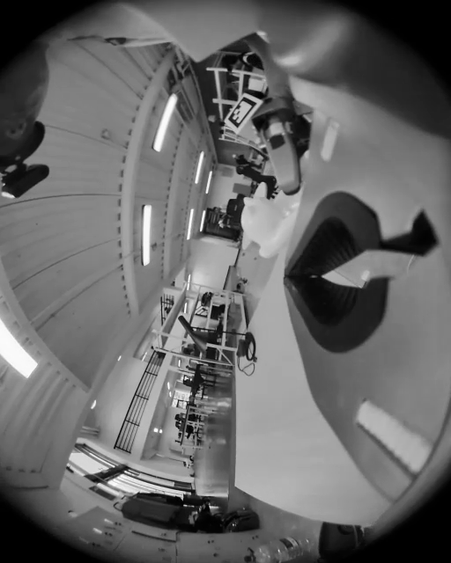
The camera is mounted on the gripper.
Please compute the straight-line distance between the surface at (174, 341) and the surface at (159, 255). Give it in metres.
4.9
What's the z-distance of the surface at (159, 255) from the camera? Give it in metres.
3.6
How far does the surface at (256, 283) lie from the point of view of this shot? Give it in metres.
3.0
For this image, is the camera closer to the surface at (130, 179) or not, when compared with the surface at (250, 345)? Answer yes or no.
No
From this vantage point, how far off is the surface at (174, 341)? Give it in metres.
6.5
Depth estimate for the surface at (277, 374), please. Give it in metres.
0.4
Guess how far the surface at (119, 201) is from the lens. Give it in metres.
1.6
